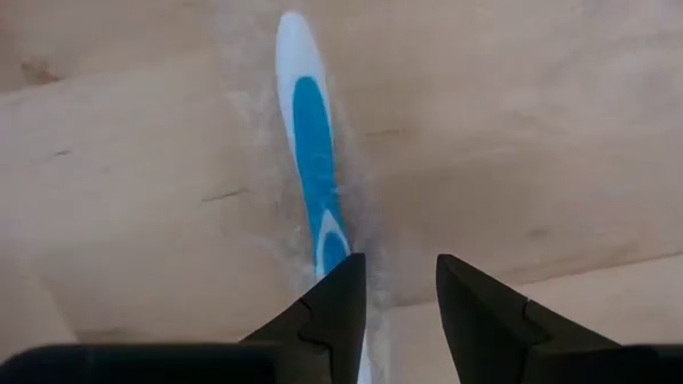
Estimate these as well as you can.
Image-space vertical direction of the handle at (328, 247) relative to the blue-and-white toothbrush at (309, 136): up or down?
Down
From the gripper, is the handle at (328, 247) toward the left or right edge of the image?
Left
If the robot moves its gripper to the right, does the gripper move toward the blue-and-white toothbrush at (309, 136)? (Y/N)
N
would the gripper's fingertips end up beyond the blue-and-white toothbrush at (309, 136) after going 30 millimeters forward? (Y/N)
Y
